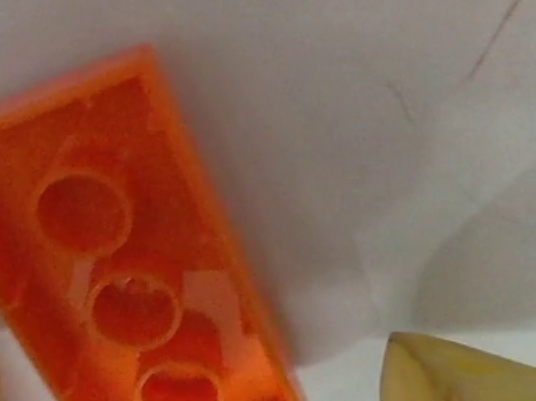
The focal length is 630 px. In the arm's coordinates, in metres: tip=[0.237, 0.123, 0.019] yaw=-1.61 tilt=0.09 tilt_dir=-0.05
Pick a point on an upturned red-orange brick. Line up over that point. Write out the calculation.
Upturned red-orange brick: at (115, 272)
Spot straight below the gripper: (192, 361)
Offset right in the image ≈ -0.010 m
Offset up in the image ≈ 0.020 m
Image right, in the arm's axes = (cos(yaw), sin(yaw)) = (cos(-1.61), sin(-1.61)) = (-0.039, -0.999)
Image up, in the arm's axes = (-sin(yaw), cos(yaw)) = (0.999, -0.039)
Move = offset right * image right + offset up * image up = -0.010 * (-0.039, -0.999) + 0.020 * (0.999, -0.039) = (0.020, 0.009) m
Goal = tip + move = (0.237, 0.123) + (0.020, 0.009) = (0.257, 0.132) m
Length of the move = sqrt(0.020^2 + 0.009^2) = 0.022 m
Lined up before the move (within 0.02 m)? 0.022 >= 0.02, so no
